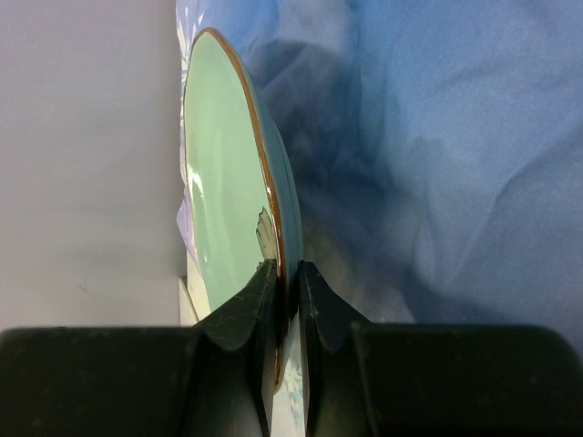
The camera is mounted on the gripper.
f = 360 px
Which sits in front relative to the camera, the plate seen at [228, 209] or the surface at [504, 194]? The surface at [504, 194]
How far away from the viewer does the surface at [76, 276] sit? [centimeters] 55.5 cm
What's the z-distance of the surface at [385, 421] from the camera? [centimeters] 2.9 cm
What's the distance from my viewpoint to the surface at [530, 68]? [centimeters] 9.0 cm
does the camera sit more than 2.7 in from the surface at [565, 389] No
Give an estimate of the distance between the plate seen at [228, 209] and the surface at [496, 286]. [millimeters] 161 mm
